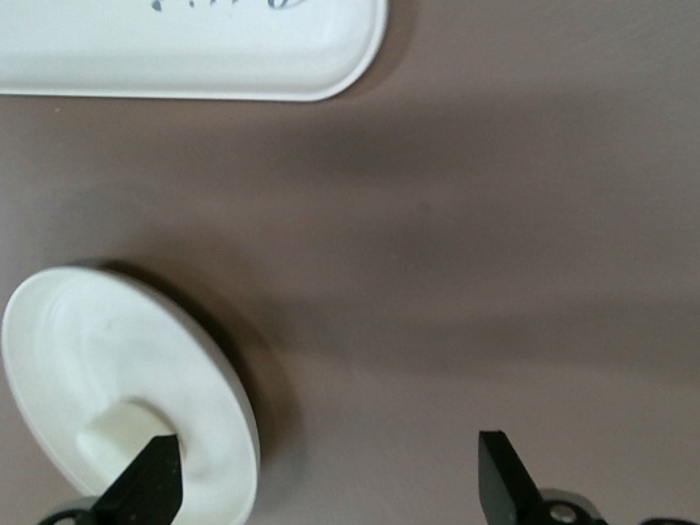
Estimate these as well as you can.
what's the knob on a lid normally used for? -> gripping it to lift it
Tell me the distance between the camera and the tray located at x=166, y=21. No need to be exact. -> Somewhere near 9 inches.
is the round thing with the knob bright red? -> no, the round thing with the knob is white.
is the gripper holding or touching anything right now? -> one black finger overlaps the knob of the white round object and may be touching it, but nothing is gripped between the two fingers.
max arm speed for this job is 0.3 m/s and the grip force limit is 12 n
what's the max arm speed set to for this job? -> the max arm speed is set to 0.3 m/s.
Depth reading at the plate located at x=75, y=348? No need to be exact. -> Roughly 12 inches.
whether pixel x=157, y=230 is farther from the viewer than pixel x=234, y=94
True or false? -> true
